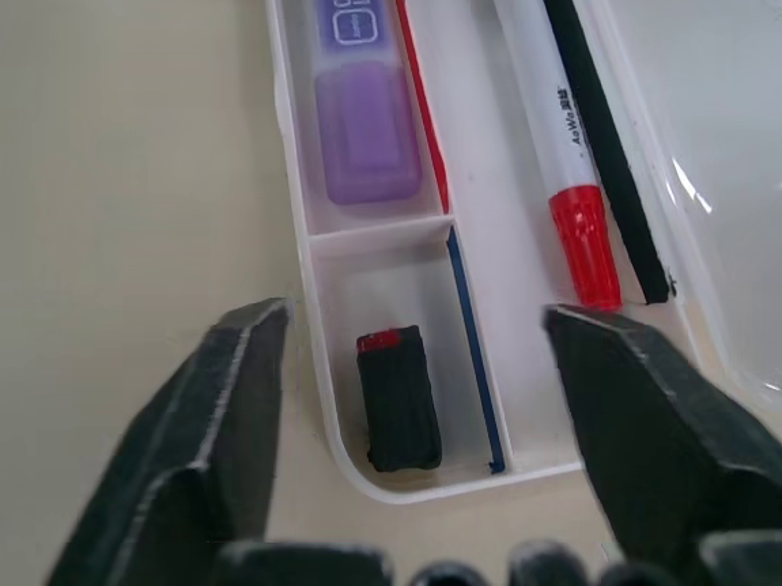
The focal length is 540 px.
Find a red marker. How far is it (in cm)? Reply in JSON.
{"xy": [546, 97], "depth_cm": 15.1}
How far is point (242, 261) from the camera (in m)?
0.146
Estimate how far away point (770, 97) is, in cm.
13.0
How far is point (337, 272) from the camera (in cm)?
14.5
